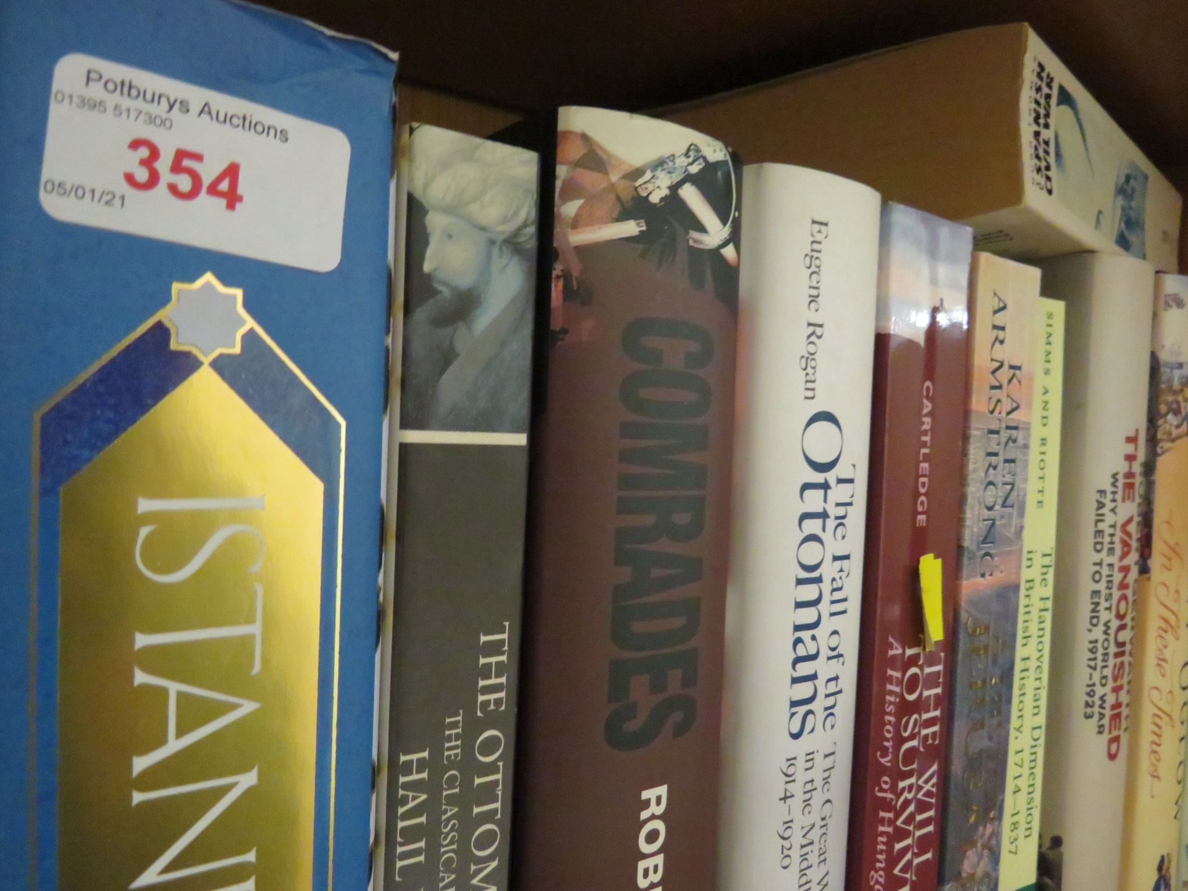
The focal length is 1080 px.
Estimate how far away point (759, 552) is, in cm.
20.5
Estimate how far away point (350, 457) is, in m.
0.159
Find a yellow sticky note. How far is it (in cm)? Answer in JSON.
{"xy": [931, 599], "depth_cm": 22.9}
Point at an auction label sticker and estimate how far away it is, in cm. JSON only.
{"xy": [191, 165], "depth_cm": 14.5}
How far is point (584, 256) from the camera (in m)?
0.181
